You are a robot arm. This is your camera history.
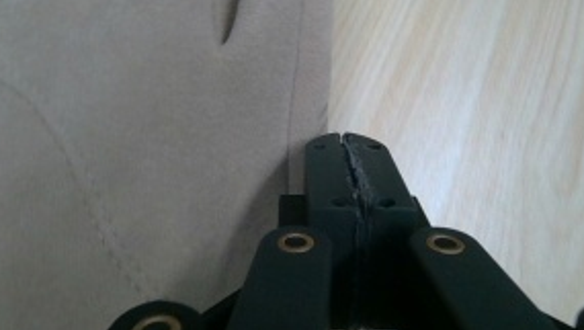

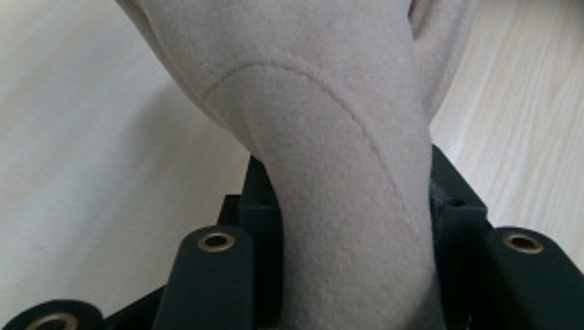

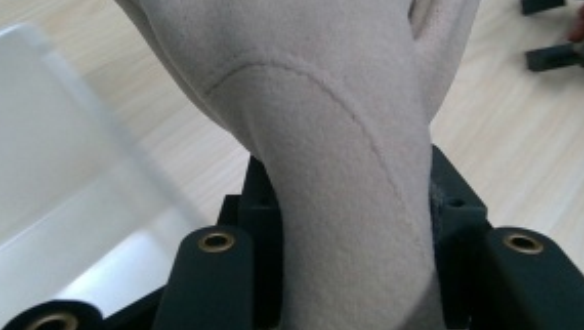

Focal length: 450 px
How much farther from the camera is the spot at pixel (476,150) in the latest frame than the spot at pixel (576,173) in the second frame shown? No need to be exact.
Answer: 0.13 m
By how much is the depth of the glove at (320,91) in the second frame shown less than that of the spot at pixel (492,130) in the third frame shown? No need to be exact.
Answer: 0.30 m
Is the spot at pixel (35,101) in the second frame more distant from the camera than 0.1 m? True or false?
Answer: True
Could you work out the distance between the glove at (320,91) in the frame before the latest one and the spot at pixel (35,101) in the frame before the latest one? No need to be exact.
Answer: 0.15 m
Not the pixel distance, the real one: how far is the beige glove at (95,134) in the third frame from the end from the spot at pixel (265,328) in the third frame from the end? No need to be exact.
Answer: 0.06 m
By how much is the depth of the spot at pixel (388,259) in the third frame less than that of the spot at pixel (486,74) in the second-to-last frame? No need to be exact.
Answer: 0.17 m
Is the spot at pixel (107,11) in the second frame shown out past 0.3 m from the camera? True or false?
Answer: False
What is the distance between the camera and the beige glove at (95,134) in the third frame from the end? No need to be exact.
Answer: 0.10 m
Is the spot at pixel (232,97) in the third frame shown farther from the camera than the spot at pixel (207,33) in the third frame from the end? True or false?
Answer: False
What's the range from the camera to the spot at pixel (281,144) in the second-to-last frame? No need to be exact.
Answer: 0.08 m
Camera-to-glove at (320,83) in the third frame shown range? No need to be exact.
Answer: 0.08 m
